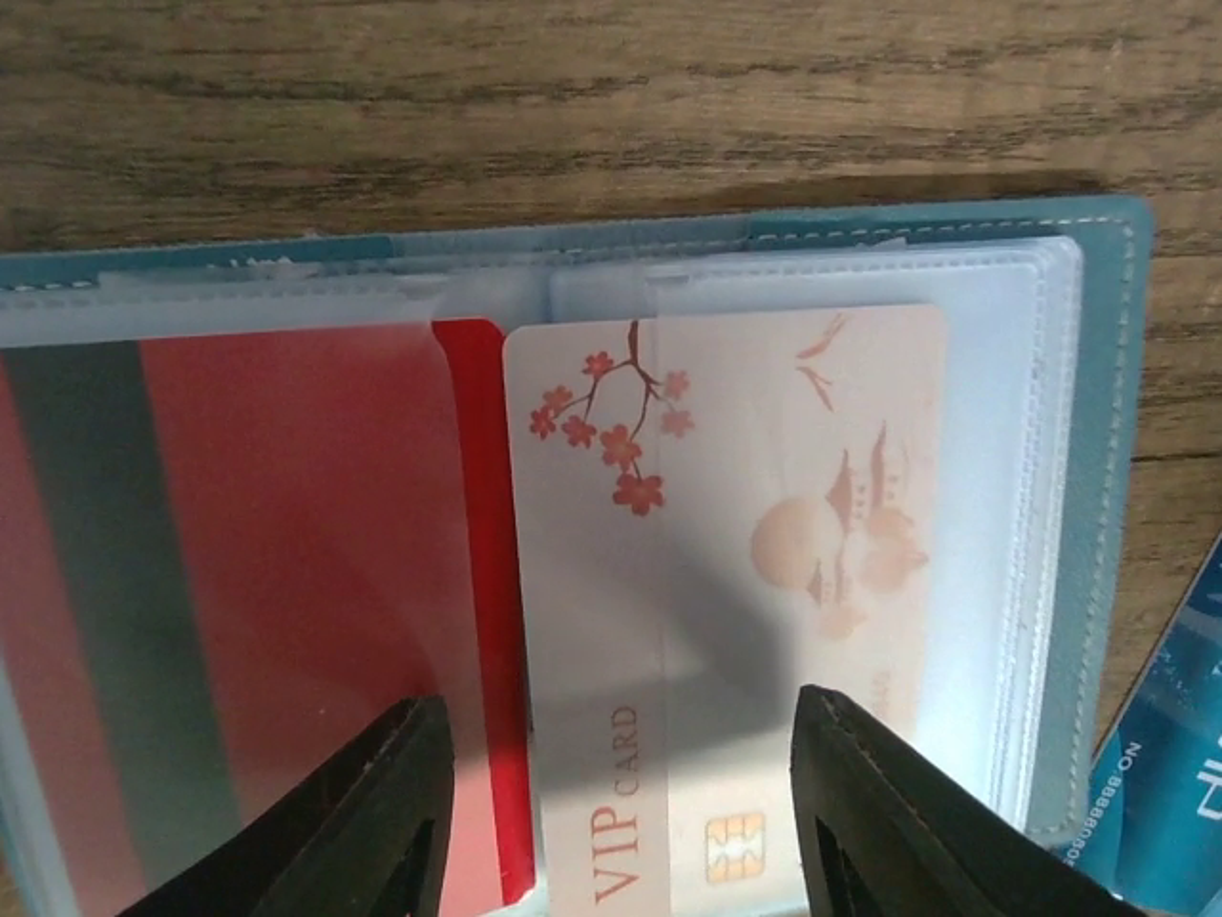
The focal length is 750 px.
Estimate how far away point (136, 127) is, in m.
0.082
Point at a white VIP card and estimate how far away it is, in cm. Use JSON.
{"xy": [728, 472], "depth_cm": 9.2}
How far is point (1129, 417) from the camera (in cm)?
10.9
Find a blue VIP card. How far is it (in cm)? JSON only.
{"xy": [1148, 841], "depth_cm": 14.0}
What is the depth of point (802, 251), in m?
0.091
